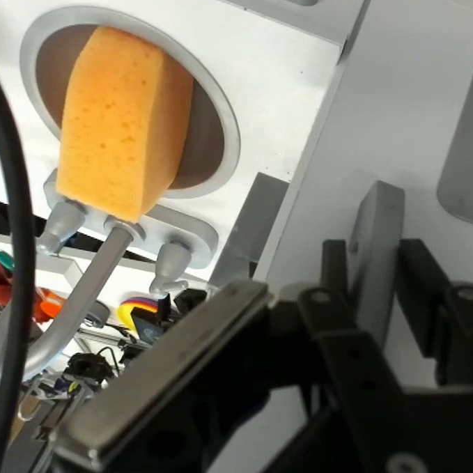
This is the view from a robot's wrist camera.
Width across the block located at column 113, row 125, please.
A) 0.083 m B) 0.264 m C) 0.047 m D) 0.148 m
A
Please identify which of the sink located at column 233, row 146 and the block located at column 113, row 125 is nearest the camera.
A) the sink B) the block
B
